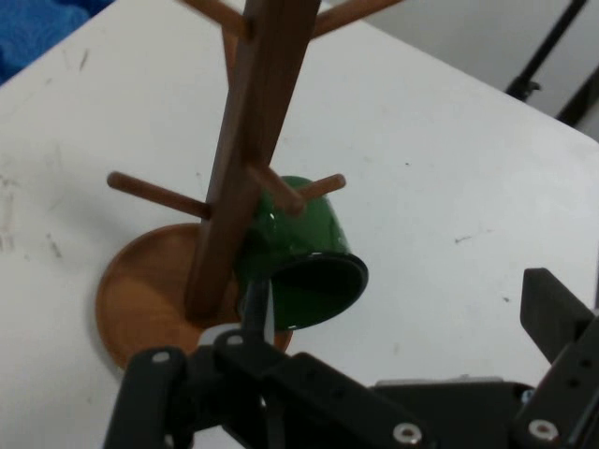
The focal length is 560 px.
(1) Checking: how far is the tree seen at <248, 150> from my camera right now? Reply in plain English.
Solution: I'd estimate 0.279 m.
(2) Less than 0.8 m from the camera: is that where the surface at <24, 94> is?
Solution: yes
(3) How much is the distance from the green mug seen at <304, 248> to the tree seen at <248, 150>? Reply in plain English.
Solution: About 0.082 m, straight-line.
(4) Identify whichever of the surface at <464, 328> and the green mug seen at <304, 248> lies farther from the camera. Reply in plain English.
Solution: The surface at <464, 328> is deeper.
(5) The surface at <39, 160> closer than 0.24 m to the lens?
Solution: no
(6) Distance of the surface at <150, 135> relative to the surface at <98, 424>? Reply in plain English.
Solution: 0.266 m
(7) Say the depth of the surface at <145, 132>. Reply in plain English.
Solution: Approximately 0.536 m.
